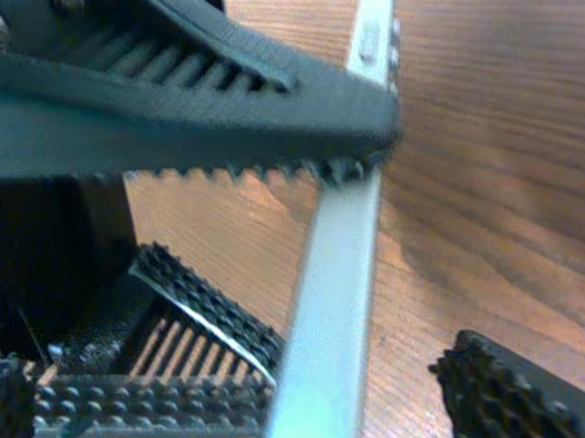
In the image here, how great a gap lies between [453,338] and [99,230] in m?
0.166

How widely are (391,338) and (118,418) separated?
0.153 m

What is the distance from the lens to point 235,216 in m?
0.337

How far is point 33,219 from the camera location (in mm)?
111

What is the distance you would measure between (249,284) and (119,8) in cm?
23.5

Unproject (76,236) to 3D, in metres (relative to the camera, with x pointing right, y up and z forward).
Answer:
(-0.059, -0.005, 0.131)

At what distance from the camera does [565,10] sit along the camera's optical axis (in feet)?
0.874

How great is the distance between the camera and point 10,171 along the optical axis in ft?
0.193

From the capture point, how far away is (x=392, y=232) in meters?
0.268

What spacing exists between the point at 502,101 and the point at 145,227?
0.261m

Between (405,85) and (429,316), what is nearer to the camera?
(429,316)

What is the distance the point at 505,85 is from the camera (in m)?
0.268

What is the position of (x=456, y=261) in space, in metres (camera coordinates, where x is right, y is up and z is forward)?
(0.074, -0.019, 0.244)

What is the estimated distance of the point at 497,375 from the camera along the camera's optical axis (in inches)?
3.20

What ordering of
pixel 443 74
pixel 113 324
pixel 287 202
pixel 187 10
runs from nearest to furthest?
pixel 187 10, pixel 113 324, pixel 443 74, pixel 287 202

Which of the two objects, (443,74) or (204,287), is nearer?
(204,287)

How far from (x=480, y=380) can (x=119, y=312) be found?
0.102m

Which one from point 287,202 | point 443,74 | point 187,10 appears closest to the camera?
point 187,10

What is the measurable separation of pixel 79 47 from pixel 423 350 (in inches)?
8.01

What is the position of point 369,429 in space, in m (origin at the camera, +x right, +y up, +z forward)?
(0.034, -0.095, 0.234)

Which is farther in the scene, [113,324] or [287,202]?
[287,202]

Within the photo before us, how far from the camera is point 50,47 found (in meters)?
0.073

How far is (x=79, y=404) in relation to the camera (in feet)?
0.401
